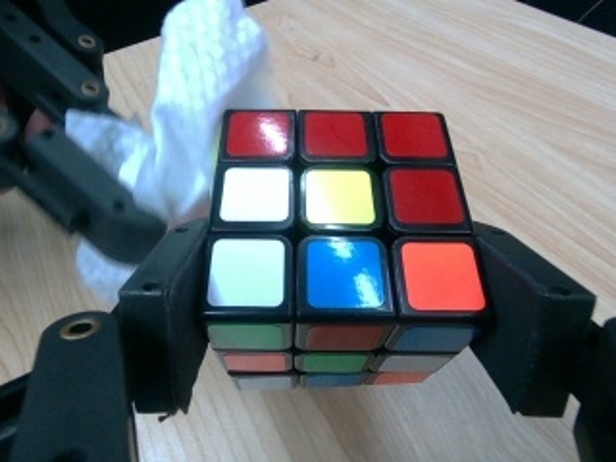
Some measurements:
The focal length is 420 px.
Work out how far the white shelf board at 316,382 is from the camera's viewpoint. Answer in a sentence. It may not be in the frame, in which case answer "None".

None

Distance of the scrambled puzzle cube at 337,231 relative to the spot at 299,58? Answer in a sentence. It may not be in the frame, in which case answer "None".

The Euclidean distance from the spot at 299,58 to the scrambled puzzle cube at 337,231 measures 317 mm.

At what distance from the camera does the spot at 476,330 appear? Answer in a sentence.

The distance between the lens and the spot at 476,330 is 74 mm.

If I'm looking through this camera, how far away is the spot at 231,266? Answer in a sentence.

The z-distance from the camera to the spot at 231,266 is 73 mm.

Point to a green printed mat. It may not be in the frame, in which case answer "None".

None

